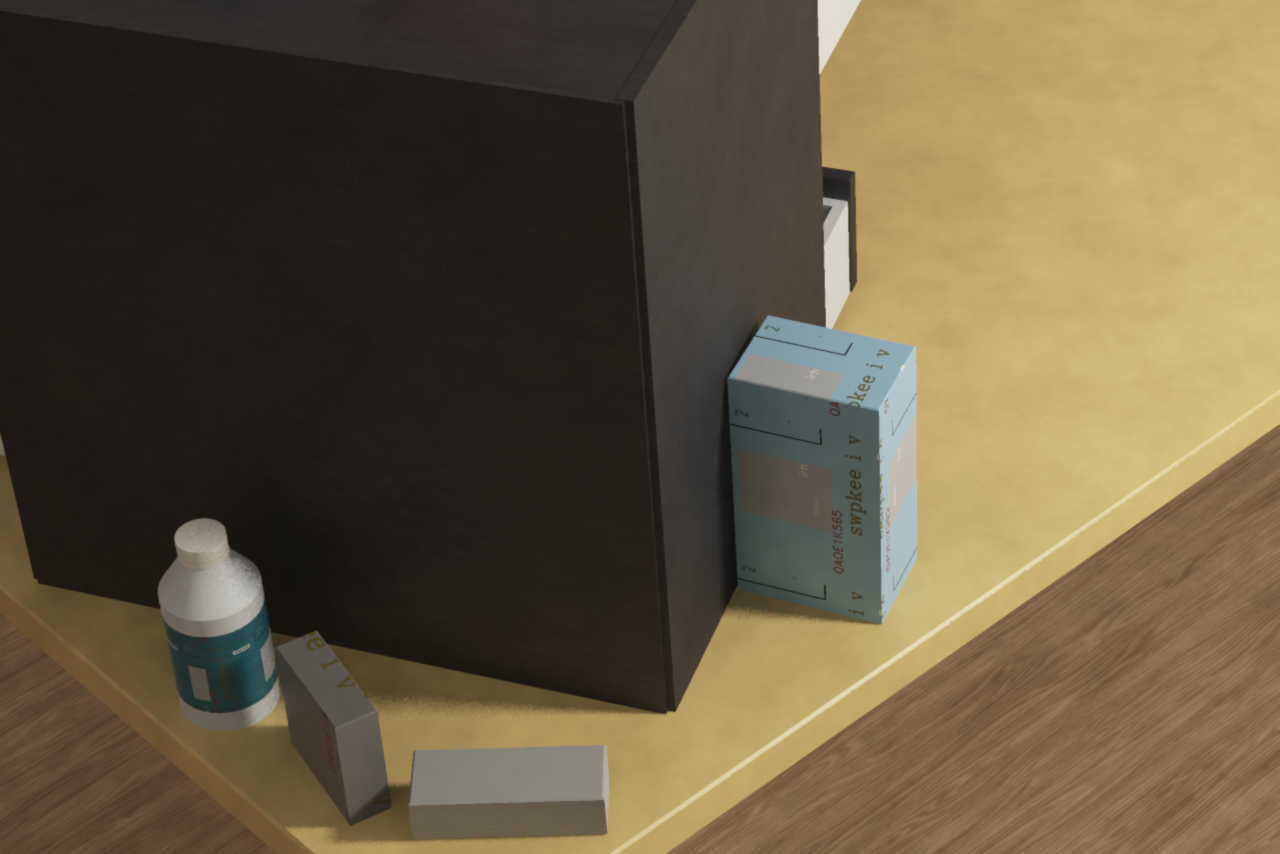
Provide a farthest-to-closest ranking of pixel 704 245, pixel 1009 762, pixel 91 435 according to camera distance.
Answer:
pixel 1009 762 → pixel 91 435 → pixel 704 245

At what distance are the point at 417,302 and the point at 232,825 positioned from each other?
1.290m

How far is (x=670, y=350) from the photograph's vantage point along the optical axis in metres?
1.808

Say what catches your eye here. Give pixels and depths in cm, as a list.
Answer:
- bottle (218, 631): 190.5 cm

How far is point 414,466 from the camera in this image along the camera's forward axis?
6.190 ft

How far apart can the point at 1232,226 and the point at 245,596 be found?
789 millimetres

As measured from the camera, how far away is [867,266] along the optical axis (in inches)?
89.74

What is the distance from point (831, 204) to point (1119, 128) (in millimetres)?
309

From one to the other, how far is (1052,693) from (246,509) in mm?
1287

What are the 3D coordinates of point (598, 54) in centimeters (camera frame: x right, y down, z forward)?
(-2.2, -19.5, 170.9)

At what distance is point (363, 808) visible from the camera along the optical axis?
74.19 inches

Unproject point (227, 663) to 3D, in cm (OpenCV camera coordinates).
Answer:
(-24.3, 13.9, 192.1)

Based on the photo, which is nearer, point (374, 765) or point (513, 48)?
point (513, 48)

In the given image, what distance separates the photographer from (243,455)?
1930 millimetres

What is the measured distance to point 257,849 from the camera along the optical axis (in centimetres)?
296.9

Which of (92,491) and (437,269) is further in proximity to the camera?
(92,491)

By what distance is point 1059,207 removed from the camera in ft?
7.614

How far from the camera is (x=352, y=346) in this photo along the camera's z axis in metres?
1.844
